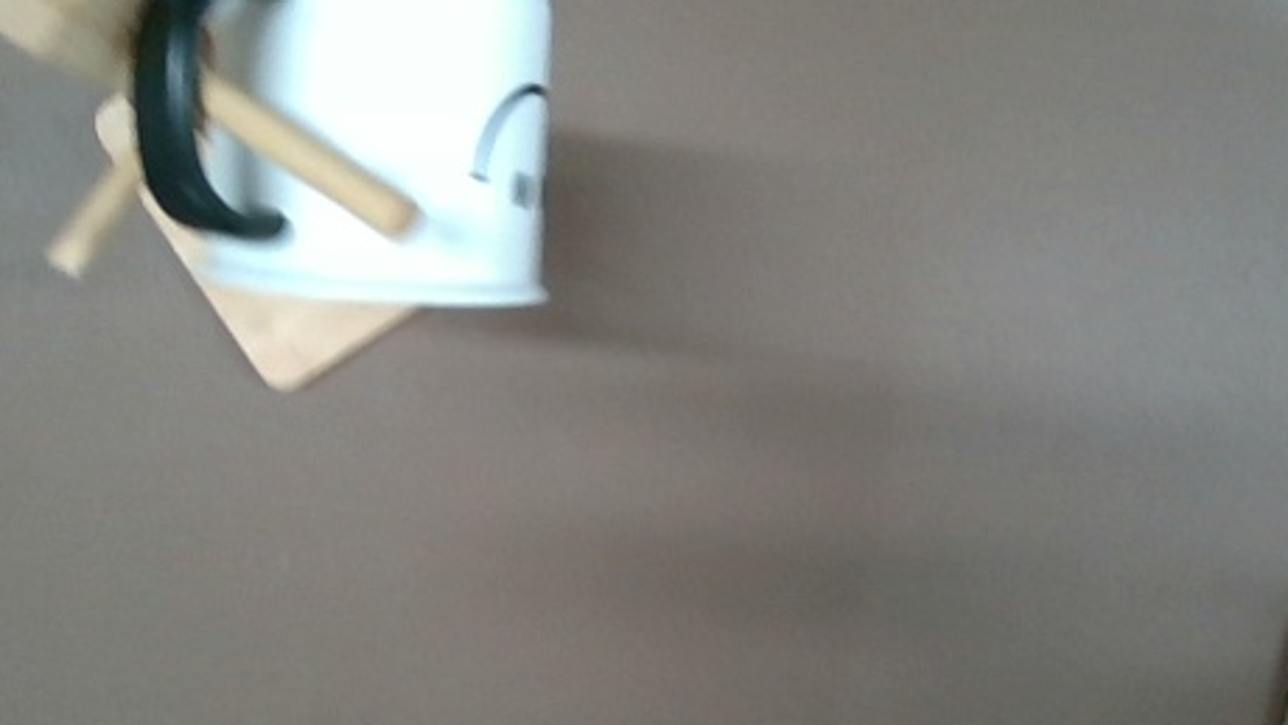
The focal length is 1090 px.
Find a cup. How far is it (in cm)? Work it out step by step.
Location: (396, 43)
Edges: (134, 107), (546, 116)
Span in the image = √((546 - 134)² + (116 - 107)²) = 412 px
Physical span ≈ 9.3 cm
Depth = focal length × physical span / span in the image = 1090 × 9.3 / 412 = 24.6 cm
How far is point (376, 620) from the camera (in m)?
0.567
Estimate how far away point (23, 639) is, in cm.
54.9
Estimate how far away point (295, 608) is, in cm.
56.2
